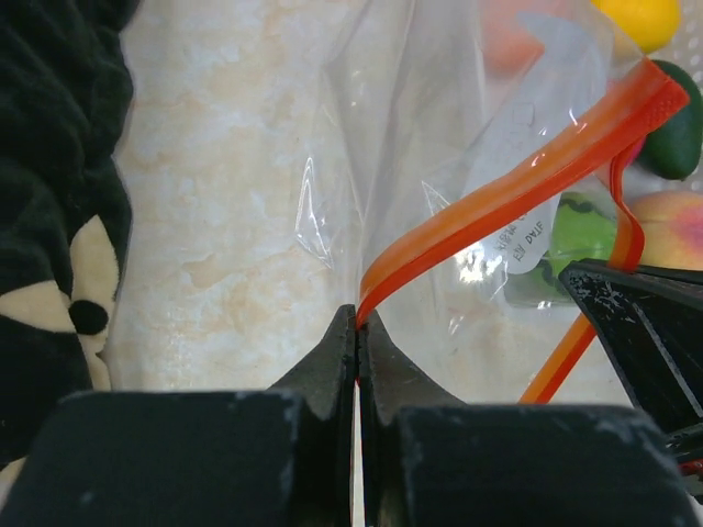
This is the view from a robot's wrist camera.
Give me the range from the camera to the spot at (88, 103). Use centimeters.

34.8 centimeters

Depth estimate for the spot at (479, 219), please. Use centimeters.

12.6 centimeters

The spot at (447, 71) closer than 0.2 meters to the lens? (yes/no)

no

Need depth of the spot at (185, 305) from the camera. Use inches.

14.8 inches

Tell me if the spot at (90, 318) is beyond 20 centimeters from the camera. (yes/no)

yes

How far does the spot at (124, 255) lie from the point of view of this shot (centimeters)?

37.6 centimeters

